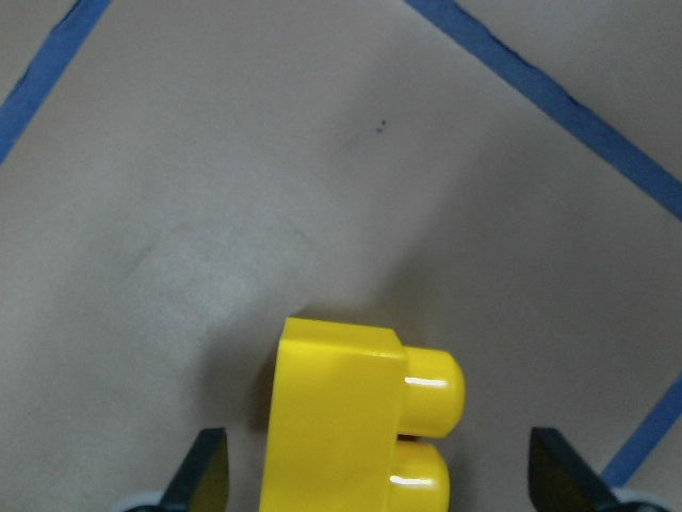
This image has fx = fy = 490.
sideways and vertical correction to aim the gripper at the yellow block (mm)? Just the number. Count right and up as positive. -10, +22
The yellow block is how far from the camera (mm)? Just the number. 141
